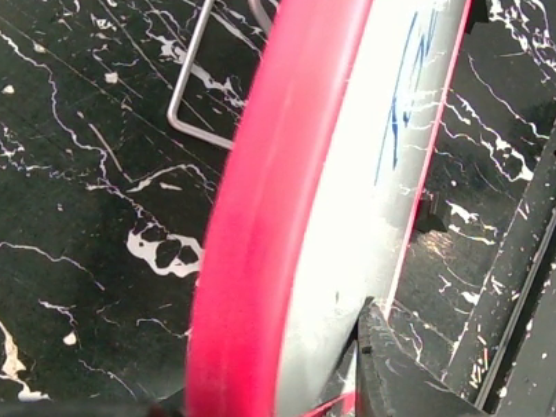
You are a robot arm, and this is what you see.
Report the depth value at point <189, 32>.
roughly 31.6 centimeters
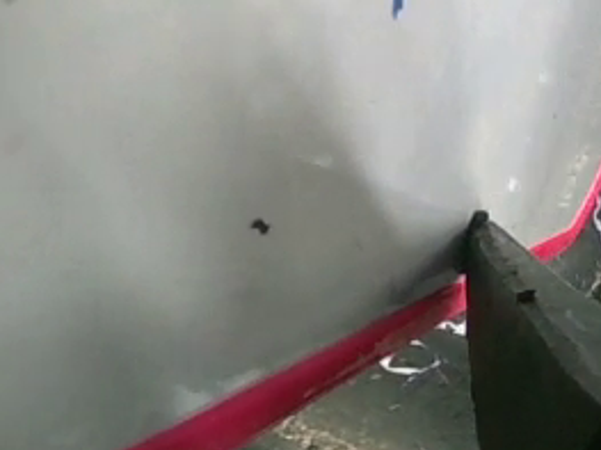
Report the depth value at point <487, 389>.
roughly 12.4 centimeters
